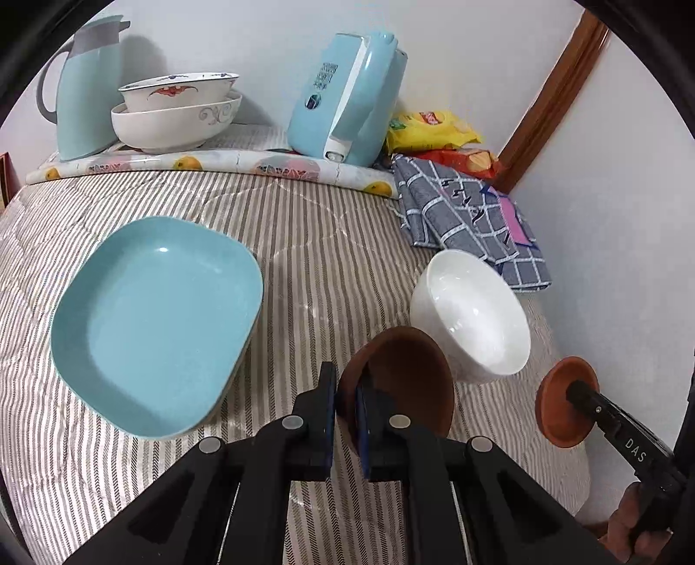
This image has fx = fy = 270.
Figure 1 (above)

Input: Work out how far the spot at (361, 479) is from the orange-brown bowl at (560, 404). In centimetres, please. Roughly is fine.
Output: 16
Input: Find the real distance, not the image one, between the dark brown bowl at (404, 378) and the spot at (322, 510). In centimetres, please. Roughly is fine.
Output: 10
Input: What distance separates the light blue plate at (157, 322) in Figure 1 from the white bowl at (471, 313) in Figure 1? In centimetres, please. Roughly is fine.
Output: 27
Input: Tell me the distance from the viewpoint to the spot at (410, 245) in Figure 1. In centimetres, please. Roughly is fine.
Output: 31
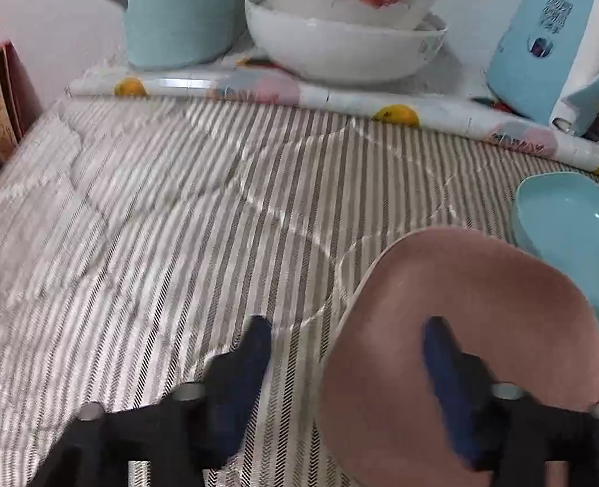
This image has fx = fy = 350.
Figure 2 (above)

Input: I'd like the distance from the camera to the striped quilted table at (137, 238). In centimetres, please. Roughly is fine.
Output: 21
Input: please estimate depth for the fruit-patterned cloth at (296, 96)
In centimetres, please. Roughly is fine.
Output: 27
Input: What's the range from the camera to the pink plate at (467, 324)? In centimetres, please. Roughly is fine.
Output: 17
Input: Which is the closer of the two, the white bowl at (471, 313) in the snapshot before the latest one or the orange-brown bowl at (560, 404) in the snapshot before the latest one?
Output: orange-brown bowl
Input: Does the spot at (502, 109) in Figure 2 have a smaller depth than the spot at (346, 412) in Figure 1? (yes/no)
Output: no
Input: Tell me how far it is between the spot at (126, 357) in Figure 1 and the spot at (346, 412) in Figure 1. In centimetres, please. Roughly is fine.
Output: 15
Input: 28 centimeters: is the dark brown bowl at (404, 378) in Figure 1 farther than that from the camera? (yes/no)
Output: no
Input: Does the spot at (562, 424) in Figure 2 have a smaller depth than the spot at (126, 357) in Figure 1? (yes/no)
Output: yes
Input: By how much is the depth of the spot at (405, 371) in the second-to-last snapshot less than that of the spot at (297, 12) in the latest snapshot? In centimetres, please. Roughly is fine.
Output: 10
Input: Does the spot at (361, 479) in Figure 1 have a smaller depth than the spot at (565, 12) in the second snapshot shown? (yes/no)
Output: yes
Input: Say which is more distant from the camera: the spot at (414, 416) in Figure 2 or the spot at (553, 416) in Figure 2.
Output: spot at (414, 416) in Figure 2
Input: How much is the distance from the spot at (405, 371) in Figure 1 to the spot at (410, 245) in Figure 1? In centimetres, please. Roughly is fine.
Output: 21
